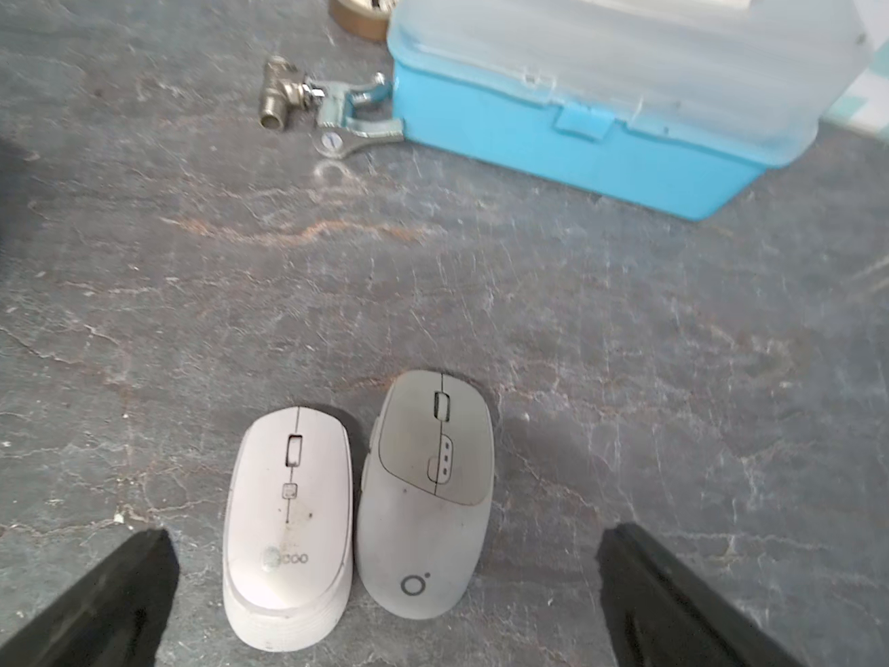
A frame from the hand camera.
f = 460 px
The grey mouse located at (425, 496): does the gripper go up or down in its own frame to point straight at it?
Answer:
down
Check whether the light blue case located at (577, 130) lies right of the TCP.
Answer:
yep
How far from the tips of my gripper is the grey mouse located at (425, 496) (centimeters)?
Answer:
12 centimeters
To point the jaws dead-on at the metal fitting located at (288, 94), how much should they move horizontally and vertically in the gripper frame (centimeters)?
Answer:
8 centimeters to the left / 7 centimeters up
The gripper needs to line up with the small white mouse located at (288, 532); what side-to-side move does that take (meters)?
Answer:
0.05 meters to the left
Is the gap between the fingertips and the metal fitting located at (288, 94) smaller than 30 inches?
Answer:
yep
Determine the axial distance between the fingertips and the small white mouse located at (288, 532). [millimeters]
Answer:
77 millimeters
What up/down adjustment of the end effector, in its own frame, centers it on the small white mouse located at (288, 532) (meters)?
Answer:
0.09 meters down
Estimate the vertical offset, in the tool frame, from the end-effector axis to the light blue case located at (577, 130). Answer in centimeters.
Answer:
5 centimeters up
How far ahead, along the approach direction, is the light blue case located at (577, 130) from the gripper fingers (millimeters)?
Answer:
260 millimeters
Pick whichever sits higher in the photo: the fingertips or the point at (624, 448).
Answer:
the point at (624, 448)
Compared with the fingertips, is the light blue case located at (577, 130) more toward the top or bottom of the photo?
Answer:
top
